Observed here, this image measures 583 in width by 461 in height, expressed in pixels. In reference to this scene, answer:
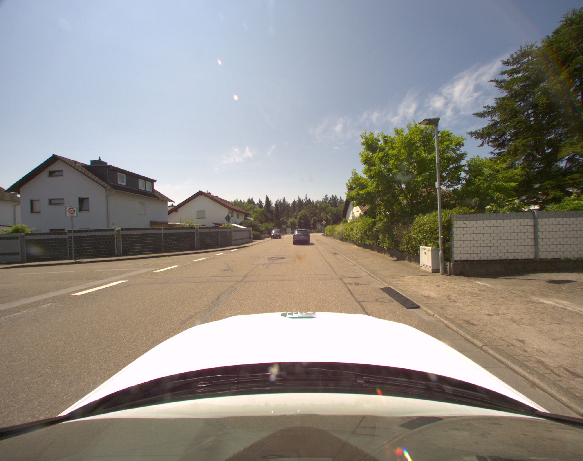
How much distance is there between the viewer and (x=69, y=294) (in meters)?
5.28

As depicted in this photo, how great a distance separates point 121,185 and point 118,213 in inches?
122

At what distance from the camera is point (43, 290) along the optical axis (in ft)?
18.8

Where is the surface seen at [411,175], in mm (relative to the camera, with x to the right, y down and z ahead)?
(5508, -2515, 10417)

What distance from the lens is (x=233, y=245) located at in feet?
71.3

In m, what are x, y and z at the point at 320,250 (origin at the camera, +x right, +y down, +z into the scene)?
(1.85, 1.54, 16.13)

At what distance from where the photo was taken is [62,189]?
64.9ft

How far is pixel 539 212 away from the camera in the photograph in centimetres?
666

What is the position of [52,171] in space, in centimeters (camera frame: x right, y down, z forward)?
(-2260, -527, 2027)

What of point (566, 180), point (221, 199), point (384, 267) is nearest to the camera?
point (384, 267)

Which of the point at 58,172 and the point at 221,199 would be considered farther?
the point at 221,199

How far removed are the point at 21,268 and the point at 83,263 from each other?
2.20 m

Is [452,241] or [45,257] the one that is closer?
[452,241]

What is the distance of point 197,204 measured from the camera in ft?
121

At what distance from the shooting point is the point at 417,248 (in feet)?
27.4

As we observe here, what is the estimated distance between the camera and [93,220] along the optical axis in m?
19.7

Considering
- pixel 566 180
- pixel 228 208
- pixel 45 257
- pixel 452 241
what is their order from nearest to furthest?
1. pixel 452 241
2. pixel 566 180
3. pixel 45 257
4. pixel 228 208

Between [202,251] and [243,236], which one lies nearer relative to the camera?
[202,251]

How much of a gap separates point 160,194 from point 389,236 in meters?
28.4

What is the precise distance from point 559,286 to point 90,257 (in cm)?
2059

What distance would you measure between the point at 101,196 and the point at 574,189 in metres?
33.4

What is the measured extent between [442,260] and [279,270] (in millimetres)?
5360

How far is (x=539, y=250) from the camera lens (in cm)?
669
